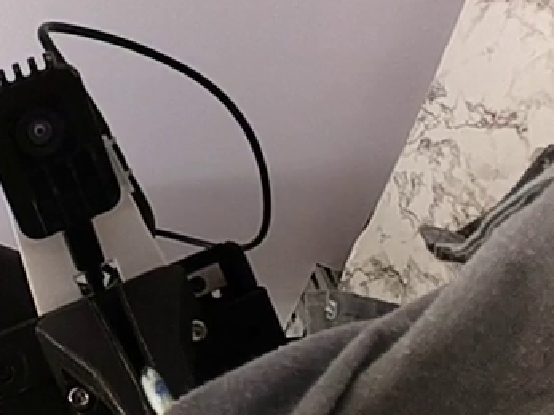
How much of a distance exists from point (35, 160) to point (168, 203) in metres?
0.465

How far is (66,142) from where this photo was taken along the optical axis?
0.160 meters

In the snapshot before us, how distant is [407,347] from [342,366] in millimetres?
11

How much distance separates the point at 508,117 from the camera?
0.383m

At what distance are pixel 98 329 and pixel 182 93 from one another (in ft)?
1.531

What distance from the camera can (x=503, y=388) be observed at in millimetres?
92

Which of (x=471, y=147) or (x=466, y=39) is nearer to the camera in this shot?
(x=471, y=147)

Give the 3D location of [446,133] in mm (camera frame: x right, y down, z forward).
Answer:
(150, -65, 468)

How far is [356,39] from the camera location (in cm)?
57.9

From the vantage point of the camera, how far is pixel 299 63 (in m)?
0.581

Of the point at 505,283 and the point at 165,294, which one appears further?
the point at 165,294

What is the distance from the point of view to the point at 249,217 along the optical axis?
63.4 centimetres

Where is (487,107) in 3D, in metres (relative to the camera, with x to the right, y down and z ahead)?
(0.169, -0.078, 0.415)

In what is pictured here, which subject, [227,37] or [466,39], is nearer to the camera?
[466,39]

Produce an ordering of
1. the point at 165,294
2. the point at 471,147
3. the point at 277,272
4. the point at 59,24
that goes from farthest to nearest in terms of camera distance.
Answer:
1. the point at 277,272
2. the point at 59,24
3. the point at 471,147
4. the point at 165,294

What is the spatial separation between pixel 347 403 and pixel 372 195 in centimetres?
56.3

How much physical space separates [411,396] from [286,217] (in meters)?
0.552

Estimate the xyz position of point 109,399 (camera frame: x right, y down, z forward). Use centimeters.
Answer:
(-3.7, 4.3, 11.5)

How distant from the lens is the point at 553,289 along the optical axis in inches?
3.69

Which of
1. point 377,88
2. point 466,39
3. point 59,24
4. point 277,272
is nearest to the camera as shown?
point 466,39

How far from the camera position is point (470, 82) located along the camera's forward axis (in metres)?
0.451

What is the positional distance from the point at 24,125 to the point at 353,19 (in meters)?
0.483

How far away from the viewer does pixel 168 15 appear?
546 mm
